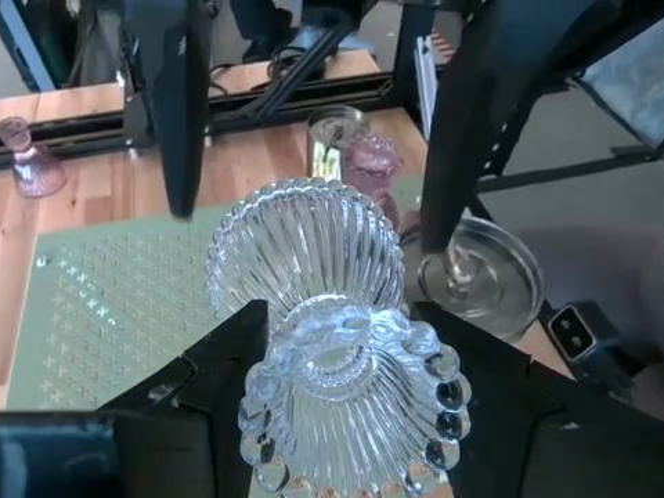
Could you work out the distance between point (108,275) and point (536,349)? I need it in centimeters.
41.1

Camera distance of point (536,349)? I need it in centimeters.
47.1

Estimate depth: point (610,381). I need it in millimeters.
428

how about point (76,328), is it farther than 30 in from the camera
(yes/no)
No

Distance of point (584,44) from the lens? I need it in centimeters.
14.8

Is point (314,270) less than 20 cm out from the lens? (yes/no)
Yes

